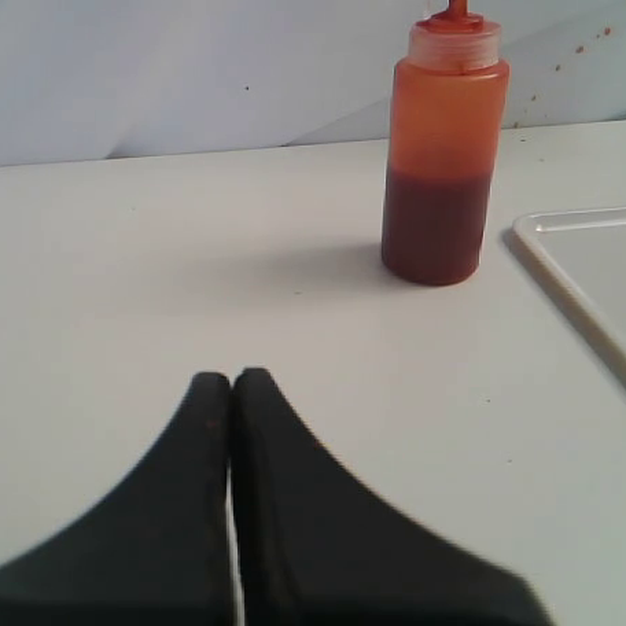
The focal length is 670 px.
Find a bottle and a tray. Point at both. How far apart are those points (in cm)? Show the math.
Bottle: pixel (444, 146), depth ≈ 41.7 cm
Tray: pixel (596, 262), depth ≈ 47.0 cm
Difference across the image ≈ 14.1 cm
Depth difference = 47.0 - 41.7 = 5.3 cm
Straight-line distance = √(difference across the image² + depth difference²) = √(14.1² + 5.3²) = 15.1 cm
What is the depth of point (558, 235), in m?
0.506
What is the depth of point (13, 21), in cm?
60.0
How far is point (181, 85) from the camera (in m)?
0.645
